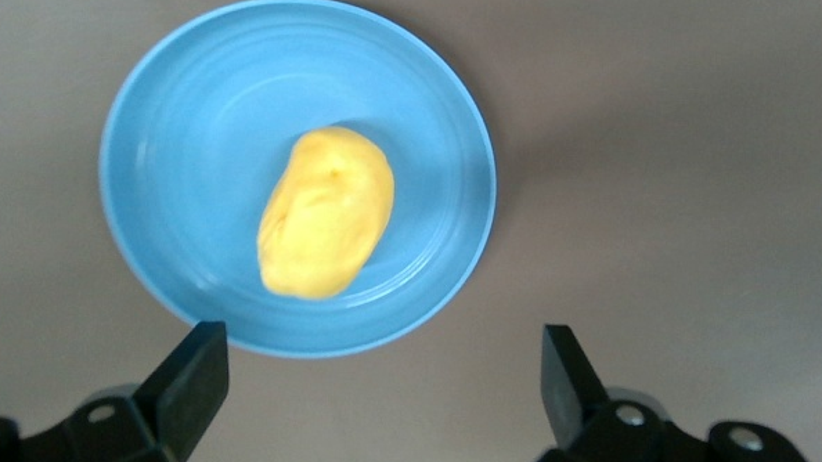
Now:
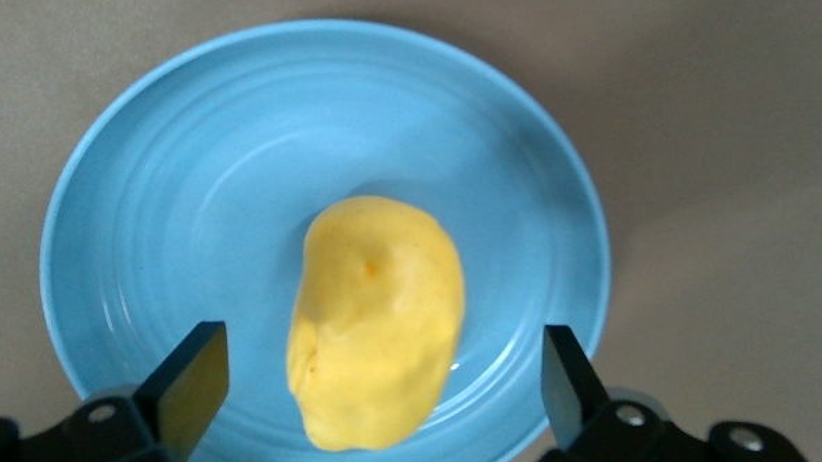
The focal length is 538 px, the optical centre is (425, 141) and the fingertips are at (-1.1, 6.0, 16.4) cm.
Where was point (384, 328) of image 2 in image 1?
[333, 212]
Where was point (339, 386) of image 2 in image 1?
[294, 243]
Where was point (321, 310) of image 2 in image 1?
[295, 192]
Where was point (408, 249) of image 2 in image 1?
[363, 167]
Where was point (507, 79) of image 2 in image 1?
[456, 77]
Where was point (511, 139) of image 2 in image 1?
[451, 120]
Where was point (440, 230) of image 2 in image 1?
[386, 163]
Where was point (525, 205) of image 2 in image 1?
[448, 171]
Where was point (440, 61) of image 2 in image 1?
[416, 52]
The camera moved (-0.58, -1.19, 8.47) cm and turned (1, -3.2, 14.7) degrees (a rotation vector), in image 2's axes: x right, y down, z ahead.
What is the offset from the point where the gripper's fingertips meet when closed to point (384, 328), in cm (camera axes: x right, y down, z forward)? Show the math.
Match in image 1: (333, 212)
Lens distortion: small
Corrected for the turn = (333, 212) rotated by (-1, 3.2, -14.7) degrees = (385, 238)
Shift in y = 238 - 328 = -90 px
Pixels from centre = 238 - 141 = 97 px
Depth = (focal length · move down - pixels from centre · move ahead) / shift = (538 · (-1.19) - 97 · 8.47) / (-90) = (-640.22 - 821.59) / (-90) = -1461.81 / (-90) = 16.2 cm
Right of the camera = (x - centre x) · depth / focal length = (384 - 425) · 16.2 / 538 = -1.2 cm
Down from the camera = (y - centre y) · depth / focal length = (328 - 141) · 16.2 / 538 = 5.6 cm
Offset = (right, down, depth) - fingertips = (-1.2, 5.6, 16.2) - (-1.1, 6.0, 16.4) = (-0.1, -0.4, -0.2) cm
Between the fingers? yes
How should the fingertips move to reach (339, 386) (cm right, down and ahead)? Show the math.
Match in image 1: (294, 243)
Lens distortion: small
Corrected for the turn = (294, 243) rotated by (-1, 3.2, -14.7) degrees = (356, 277)
Shift in y = 277 - 386 = -109 px
Pixels from centre = 277 - 141 = 136 px
Depth = (focal length · move down - pixels from centre · move ahead) / shift = (538 · (-1.19) - 136 · 8.47) / (-109) = (-640.22 - 1151.92) / (-109) = -1792.14 / (-109) = 16.4 cm
Right of the camera = (x - centre x) · depth / focal length = (339 - 425) · 16.4 / 538 = -2.6 cm
Down from the camera = (y - centre y) · depth / focal length = (386 - 141) · 16.4 / 538 = 7.5 cm
Offset = (right, down, depth) - fingertips = (-2.6, 7.5, 16.4) - (-1.1, 6.0, 16.4) = (-1.5, 1.5, 0.0) cm
Between the fingers? maybe
